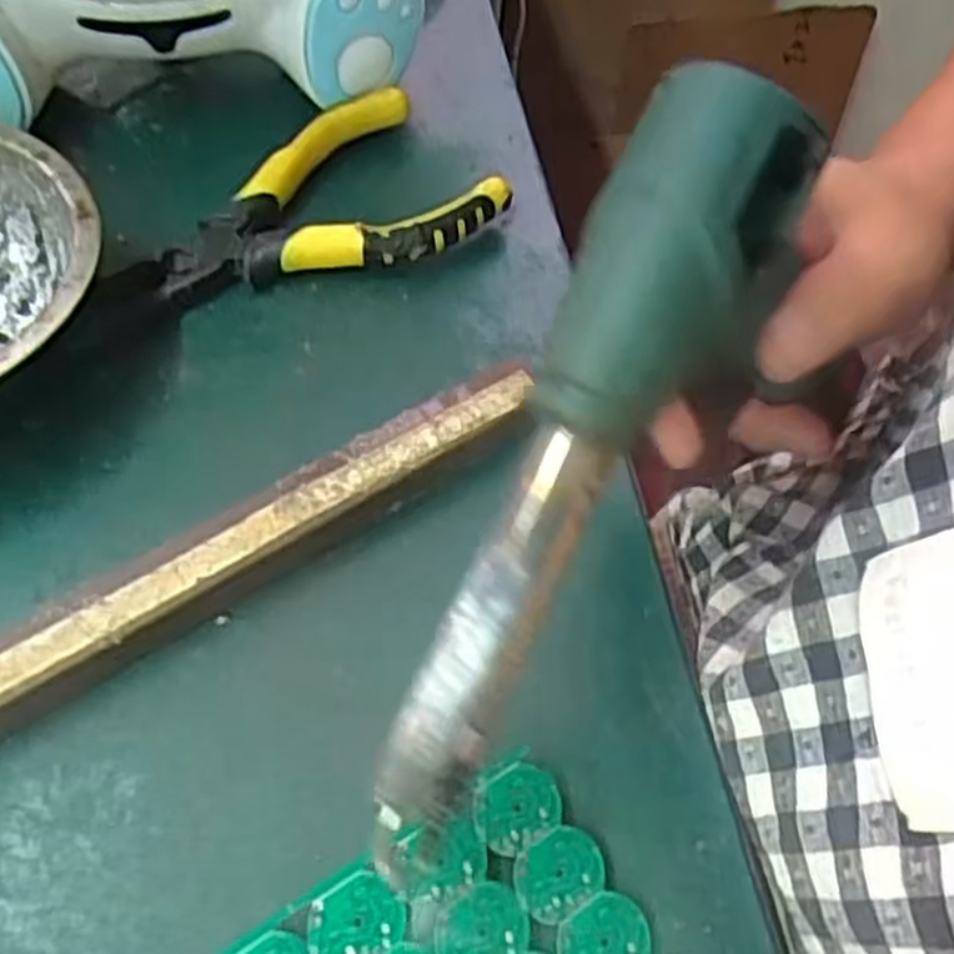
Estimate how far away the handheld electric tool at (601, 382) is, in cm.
21.2
